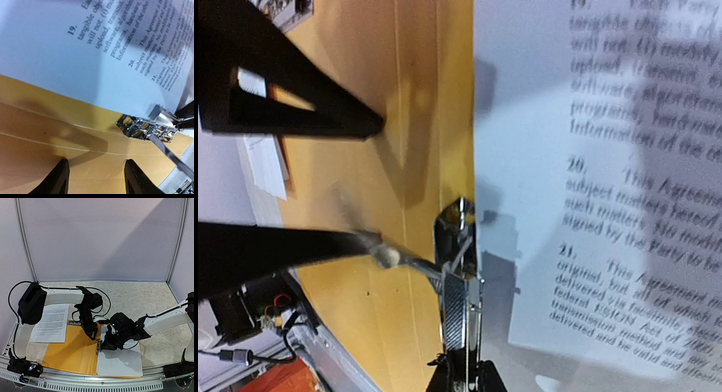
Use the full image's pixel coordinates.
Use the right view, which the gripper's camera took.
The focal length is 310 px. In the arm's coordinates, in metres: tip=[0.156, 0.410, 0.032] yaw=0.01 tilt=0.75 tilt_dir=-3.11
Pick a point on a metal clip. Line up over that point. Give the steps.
Metal clip: pixel (459, 261)
Where the gripper would land: (498, 343)
Error right in the image ≈ -0.009 m
Error up in the image ≈ 0.038 m
Image right, in the arm's axes = (cos(yaw), sin(yaw)) = (cos(0.01), sin(0.01)) = (1.000, 0.010)
Image up, in the arm's axes = (-sin(yaw), cos(yaw)) = (-0.010, 1.000)
Move = error right × image right + error up × image up = -0.009 × (1.000, 0.010) + 0.038 × (-0.010, 1.000) = (-0.009, 0.038) m
Goal = tip + move = (0.156, 0.410) + (-0.009, 0.038) = (0.147, 0.448) m
Distance to move = √((-0.009)² + 0.038²) = 0.039 m
Already lined up (within 0.02 m)? 0.039 ≥ 0.02, so no
